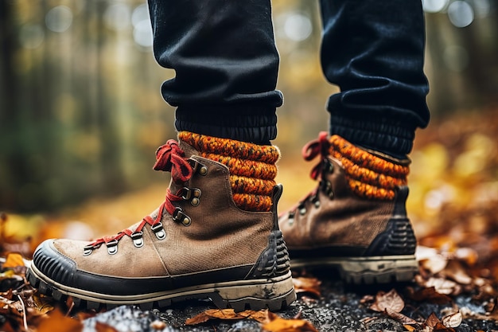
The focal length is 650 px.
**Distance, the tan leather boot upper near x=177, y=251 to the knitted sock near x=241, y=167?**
11.9 cm

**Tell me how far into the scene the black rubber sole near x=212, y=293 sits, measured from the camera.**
74.4 cm

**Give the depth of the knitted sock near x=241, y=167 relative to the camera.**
74.5 cm

